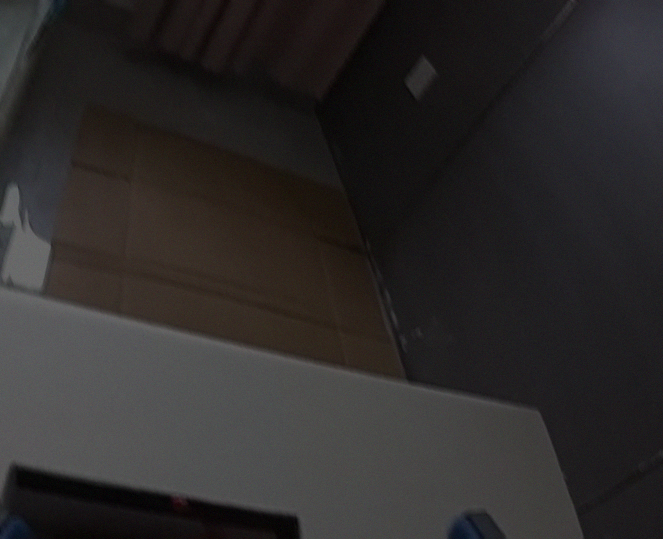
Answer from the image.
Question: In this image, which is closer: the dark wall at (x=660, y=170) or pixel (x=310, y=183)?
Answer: The dark wall at (x=660, y=170)

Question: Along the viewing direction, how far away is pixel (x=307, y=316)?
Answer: 108.8 cm

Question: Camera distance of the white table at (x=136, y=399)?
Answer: 25.7 cm

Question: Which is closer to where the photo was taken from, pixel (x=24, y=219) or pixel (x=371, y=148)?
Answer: Pixel (x=24, y=219)

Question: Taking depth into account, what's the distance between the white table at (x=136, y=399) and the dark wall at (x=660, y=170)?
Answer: 79.8 cm

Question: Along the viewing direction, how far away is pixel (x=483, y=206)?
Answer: 107.3 cm

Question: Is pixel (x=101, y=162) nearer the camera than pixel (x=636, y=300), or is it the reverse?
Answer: Pixel (x=636, y=300)

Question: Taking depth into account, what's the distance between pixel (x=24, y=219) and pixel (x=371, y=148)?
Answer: 86.8 cm

